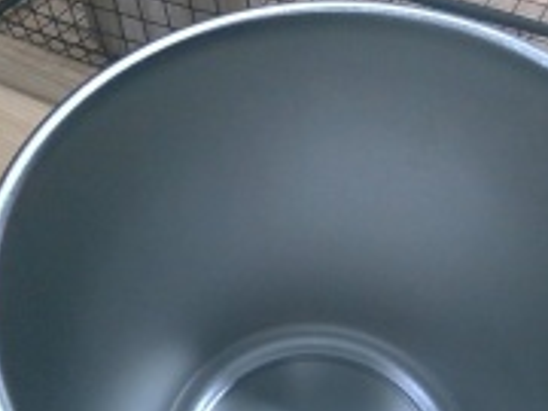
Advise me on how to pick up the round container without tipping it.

Grip it firmly by the rim or around its sides and lift it straight up, keeping it level.

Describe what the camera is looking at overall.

The view looks down into a round, dark grey container with a shiny rim, which fills most of the picture. A raised ring is visible around its base, and the inside appears empty. Behind it are some dark wire mesh and a light, wood-like surface.

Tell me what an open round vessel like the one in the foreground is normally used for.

Holding things, such as liquids or food.

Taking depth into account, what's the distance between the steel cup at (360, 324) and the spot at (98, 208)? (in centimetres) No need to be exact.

They're about 5 cm apart.

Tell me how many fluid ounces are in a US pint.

There are 16 US fluid ounces in a US pint.

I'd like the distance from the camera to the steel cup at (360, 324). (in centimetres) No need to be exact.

Around 12 cm.

